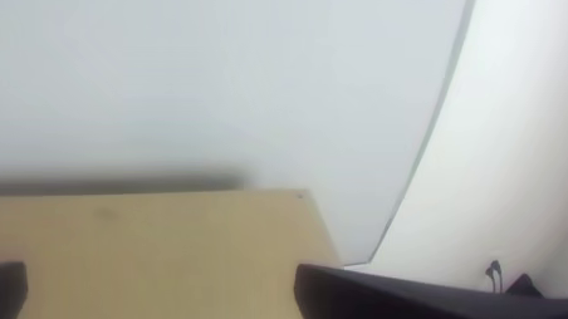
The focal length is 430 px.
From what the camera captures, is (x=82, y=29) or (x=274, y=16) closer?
(x=82, y=29)

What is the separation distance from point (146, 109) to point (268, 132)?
21.2 centimetres

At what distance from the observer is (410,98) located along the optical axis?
778 mm

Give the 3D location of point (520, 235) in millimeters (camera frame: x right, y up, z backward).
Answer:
(802, -236, -1260)

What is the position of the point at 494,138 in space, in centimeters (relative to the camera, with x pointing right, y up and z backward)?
(49.8, 4.7, -92.1)

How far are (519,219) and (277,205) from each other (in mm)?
936

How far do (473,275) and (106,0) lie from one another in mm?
1344

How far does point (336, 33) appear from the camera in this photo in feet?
2.150

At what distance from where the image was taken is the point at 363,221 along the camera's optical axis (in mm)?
973

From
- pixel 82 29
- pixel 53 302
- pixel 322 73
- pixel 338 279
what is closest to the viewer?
pixel 338 279

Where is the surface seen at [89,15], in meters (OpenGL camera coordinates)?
(-0.258, 0.203, -0.529)

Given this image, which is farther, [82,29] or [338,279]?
[82,29]

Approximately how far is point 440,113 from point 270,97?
361 mm

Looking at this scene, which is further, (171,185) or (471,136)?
(471,136)

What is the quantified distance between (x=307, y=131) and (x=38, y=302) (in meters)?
0.516

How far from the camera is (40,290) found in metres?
0.440

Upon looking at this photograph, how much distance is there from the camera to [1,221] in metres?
0.503

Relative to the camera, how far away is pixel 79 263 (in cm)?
48.5

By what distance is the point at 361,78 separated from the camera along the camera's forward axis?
0.722 meters

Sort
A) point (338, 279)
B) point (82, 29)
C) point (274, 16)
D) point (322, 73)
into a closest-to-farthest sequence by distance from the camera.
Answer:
point (338, 279) → point (82, 29) → point (274, 16) → point (322, 73)

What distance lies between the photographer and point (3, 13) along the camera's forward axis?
0.481m

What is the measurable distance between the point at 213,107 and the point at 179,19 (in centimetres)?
16.1

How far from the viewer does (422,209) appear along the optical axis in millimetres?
1006
